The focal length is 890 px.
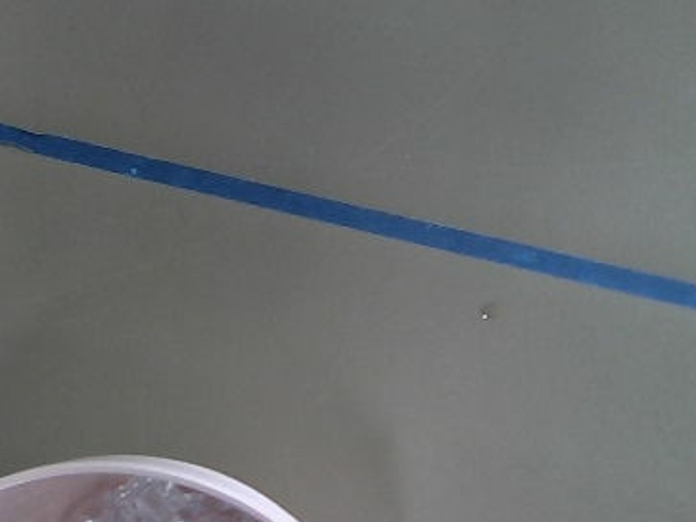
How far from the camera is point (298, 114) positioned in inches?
14.73

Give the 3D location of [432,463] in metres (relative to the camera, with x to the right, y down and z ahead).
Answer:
(0.035, 0.085, 0.381)

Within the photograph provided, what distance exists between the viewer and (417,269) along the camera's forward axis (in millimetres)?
378

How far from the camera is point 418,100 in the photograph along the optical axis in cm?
37.4

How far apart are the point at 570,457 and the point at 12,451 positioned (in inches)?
9.42

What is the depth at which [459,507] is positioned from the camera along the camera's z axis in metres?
0.38

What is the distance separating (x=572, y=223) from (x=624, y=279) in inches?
1.23

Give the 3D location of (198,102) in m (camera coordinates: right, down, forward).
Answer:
(-0.064, -0.068, 0.374)

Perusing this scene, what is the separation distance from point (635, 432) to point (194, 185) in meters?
0.21

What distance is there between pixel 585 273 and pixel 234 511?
0.17m

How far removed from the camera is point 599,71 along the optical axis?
1.229 ft

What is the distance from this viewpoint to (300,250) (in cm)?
37.7

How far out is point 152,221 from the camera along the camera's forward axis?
1.233 feet

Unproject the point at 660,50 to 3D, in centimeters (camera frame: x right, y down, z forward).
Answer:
(12.7, -8.6, 37.4)

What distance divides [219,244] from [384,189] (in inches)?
2.91

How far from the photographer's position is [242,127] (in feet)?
1.23

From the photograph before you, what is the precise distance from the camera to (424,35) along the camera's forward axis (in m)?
0.37

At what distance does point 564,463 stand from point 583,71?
16.2cm
